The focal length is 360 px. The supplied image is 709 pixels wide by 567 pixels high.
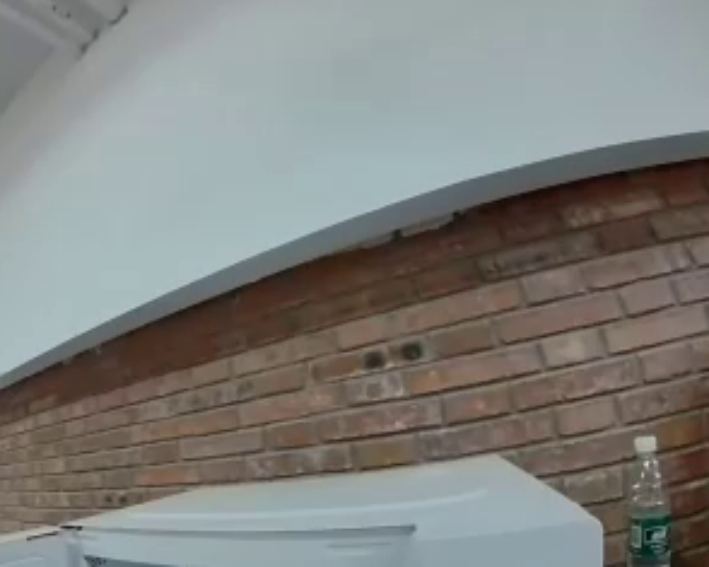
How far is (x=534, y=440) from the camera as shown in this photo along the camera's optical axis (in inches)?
24.17

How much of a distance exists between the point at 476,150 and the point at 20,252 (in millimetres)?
1370

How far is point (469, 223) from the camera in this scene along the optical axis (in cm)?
76.3

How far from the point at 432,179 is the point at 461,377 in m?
0.341

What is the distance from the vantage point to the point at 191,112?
878mm

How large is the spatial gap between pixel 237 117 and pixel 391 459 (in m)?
0.801

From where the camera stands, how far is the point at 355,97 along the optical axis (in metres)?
0.761

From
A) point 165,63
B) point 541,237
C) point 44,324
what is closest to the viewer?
point 541,237

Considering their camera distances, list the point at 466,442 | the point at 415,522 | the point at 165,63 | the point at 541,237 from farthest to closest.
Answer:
the point at 165,63, the point at 541,237, the point at 466,442, the point at 415,522

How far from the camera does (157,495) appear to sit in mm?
708

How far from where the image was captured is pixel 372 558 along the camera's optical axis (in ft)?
0.606

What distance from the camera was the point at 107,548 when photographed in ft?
0.698

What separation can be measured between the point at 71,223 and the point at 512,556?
4.028 ft

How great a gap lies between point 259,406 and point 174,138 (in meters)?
0.700

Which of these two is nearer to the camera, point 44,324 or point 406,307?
point 406,307

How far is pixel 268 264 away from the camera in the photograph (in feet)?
2.433

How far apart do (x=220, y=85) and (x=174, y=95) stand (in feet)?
0.511

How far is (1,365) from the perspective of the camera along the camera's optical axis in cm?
84.1

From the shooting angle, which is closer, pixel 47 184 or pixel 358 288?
pixel 358 288

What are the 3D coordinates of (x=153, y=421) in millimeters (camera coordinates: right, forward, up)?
(-500, 778, -335)

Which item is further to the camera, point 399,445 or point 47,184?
point 47,184

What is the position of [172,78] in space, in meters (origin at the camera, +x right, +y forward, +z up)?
(-0.457, 0.950, 0.616)

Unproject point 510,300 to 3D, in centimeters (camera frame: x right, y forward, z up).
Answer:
(28.3, 70.2, -2.1)
